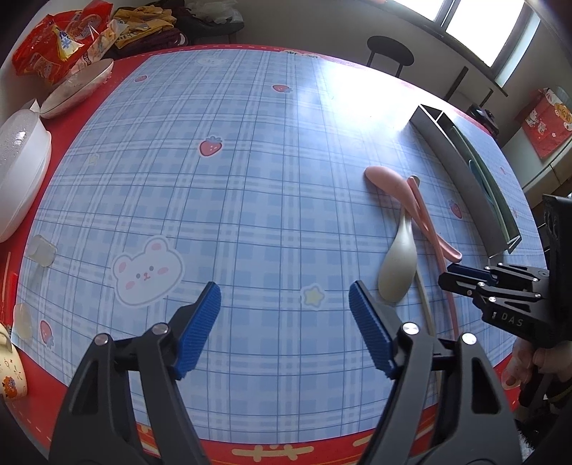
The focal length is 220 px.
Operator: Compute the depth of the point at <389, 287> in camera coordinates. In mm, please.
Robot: 172mm
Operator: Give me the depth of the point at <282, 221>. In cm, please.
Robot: 19.1cm
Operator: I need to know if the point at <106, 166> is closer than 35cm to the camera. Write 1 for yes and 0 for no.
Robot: 1
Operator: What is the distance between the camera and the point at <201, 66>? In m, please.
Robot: 0.299m
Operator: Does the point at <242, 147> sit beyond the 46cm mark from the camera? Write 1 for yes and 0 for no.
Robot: 0
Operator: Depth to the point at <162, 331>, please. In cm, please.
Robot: 6.8cm
